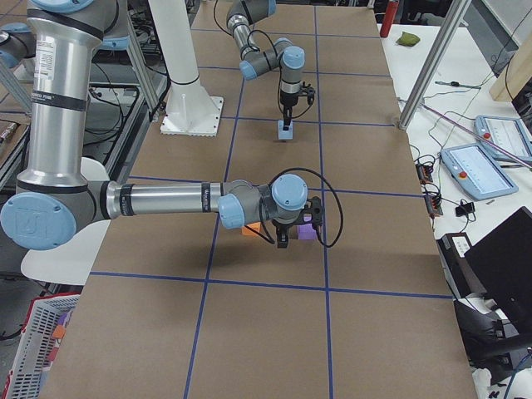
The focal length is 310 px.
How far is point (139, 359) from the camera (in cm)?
88.7
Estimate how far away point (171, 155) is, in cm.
134.0
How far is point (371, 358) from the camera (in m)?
0.889
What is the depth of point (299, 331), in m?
0.931
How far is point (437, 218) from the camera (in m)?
1.271
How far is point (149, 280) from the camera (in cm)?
102.0
